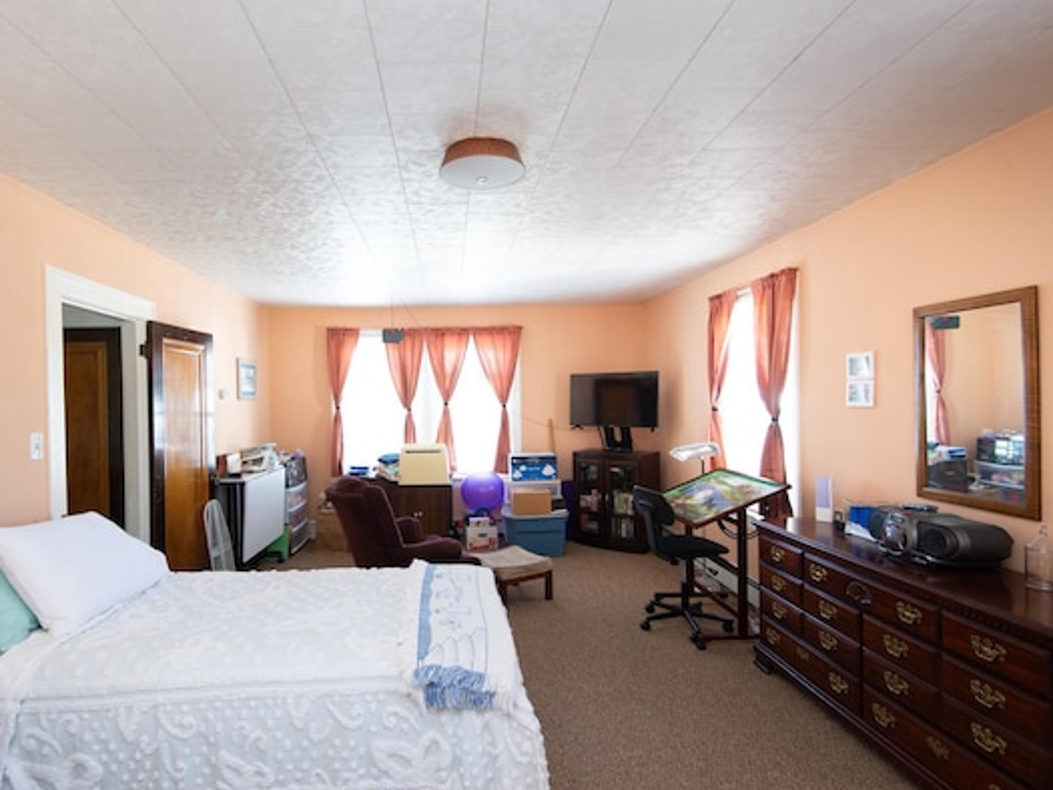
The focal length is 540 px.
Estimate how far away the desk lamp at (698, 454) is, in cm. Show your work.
Opposite edges: (669, 454), (718, 454)
Actual size ≈ 36.9 cm
Size in pixels = 718 - 669 = 49 px
Distance = focal length · actual size / size in pixels = 540 · 36.9 / 49 = 406.7 cm
